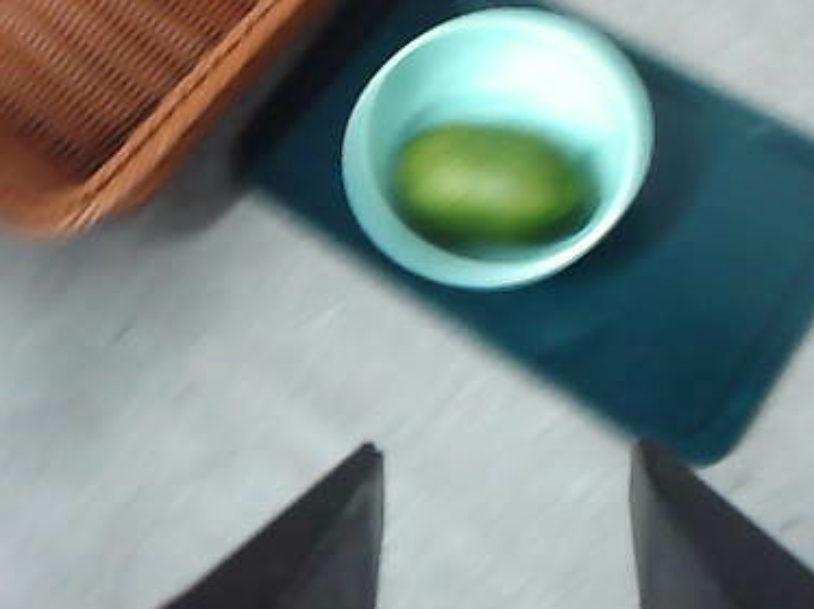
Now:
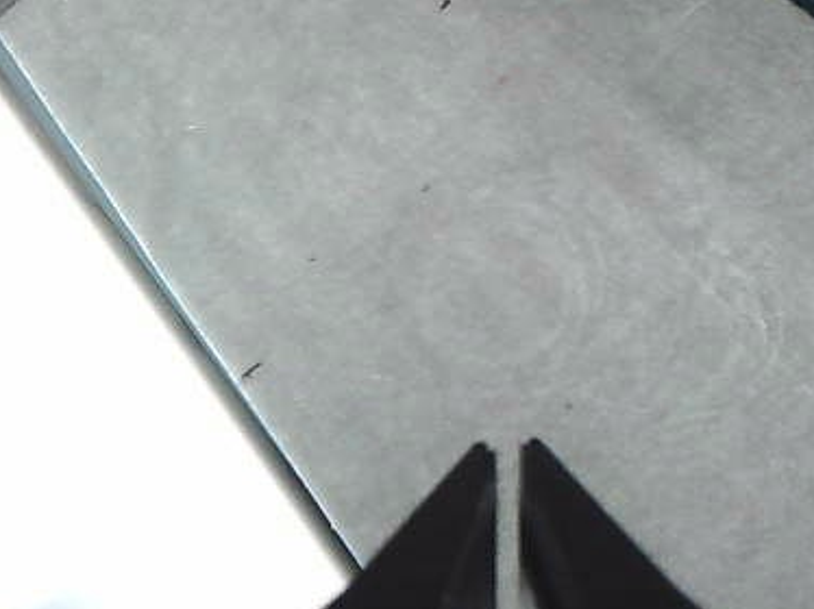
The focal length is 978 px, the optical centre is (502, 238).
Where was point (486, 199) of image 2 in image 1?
[185, 503]
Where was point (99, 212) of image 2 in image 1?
out of view
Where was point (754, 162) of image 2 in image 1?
[393, 437]
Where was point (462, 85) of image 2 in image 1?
[151, 403]
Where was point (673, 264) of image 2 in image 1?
hidden
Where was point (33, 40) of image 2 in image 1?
out of view
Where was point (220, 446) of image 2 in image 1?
out of view
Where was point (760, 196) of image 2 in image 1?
[402, 466]
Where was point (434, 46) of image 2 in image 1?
[121, 370]
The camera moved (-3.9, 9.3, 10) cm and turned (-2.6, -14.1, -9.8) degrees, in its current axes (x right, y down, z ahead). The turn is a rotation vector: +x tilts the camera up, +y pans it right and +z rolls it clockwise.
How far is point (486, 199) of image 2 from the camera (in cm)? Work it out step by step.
Match in image 1: (185, 503)
Lens distortion: small
With the camera's turn undone = (185, 503) rotated by (2.6, 14.1, 9.8) degrees = (403, 409)
Parallax in y = 409 - 199 = 210 px
Pixels from centre = 409 - 238 = 171 px
Depth = (focal length * move down - pixels from centre * move ahead) / parallax = (978 * 9.3 - 171 * 10) / 210 = (9095.4 - 1710) / 210 = 7385.4 / 210 = 35.2 cm
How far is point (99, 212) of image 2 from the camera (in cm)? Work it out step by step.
Match in image 1: out of view, so can't triangulate
Depth ~ 40.0 cm
